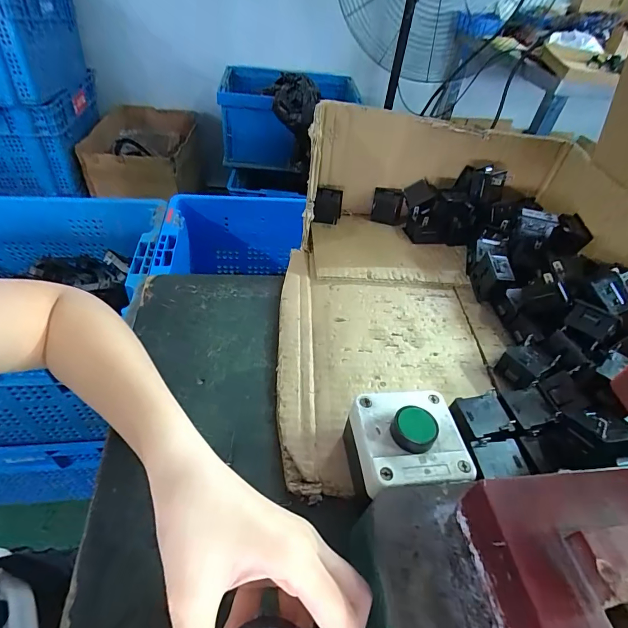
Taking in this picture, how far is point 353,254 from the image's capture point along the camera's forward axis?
47.6 cm

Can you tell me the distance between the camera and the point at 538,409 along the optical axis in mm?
308

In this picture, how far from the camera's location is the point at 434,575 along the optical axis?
0.189 metres

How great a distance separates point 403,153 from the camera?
1.758 feet

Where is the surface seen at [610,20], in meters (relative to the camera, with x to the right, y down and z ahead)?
(1.113, -1.103, 1.427)

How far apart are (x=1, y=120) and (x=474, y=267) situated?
1.452 metres

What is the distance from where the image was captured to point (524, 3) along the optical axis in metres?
1.376

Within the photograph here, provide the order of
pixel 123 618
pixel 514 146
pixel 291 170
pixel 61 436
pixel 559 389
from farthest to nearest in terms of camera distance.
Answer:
pixel 291 170 → pixel 61 436 → pixel 514 146 → pixel 559 389 → pixel 123 618

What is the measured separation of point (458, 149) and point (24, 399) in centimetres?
75.2

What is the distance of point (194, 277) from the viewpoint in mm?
405

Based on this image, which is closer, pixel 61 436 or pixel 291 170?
pixel 61 436

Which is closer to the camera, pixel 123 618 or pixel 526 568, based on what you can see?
pixel 526 568

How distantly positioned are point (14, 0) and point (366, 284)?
1.351m

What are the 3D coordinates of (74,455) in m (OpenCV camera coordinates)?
(-0.466, 0.275, 0.738)

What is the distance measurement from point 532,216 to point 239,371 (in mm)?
377

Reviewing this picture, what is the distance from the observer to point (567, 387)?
0.310 meters

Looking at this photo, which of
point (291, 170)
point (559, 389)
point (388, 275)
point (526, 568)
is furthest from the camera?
point (291, 170)

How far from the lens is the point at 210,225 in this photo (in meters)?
0.859

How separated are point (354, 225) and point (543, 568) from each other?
16.89 inches

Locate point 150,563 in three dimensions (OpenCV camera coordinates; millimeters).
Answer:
(-102, 155, 236)

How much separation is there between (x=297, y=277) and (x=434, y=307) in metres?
0.153

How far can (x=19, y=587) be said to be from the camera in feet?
1.018

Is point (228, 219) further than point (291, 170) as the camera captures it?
No
